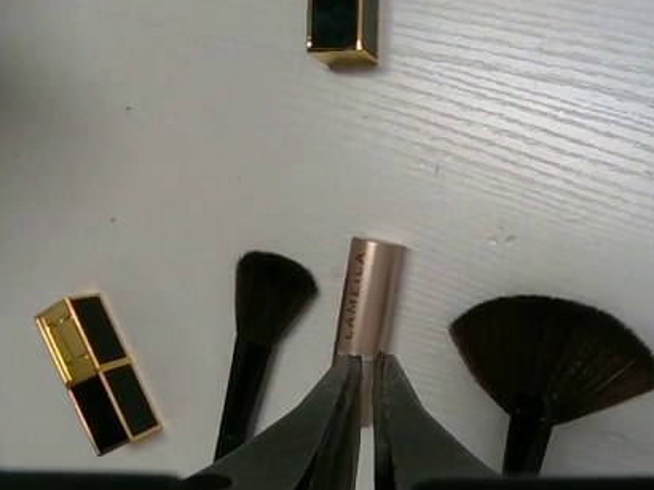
### How far forward along the gripper's pointing direction does the brush at (555, 361) sit relative to the gripper's fingertips?
Options: 54 mm | 26 mm | 13 mm | 6 mm
54 mm

### How far to the left or right of where the gripper is pointing is the brush at (555, 361)?
Options: 69 mm to the right | 69 mm to the left
69 mm to the right

